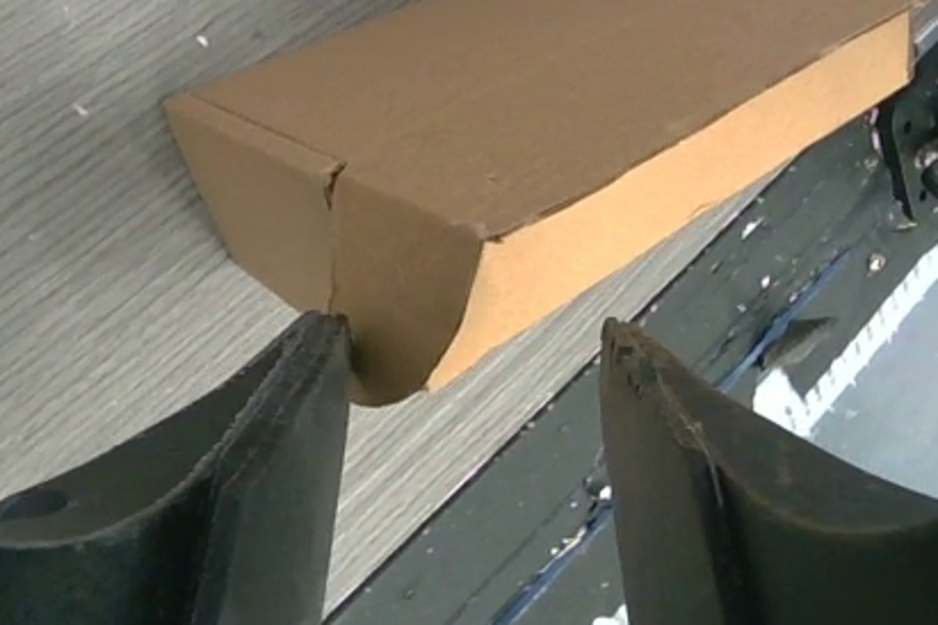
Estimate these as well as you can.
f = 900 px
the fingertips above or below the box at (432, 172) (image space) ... below
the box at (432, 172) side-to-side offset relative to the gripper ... left 0.007 m
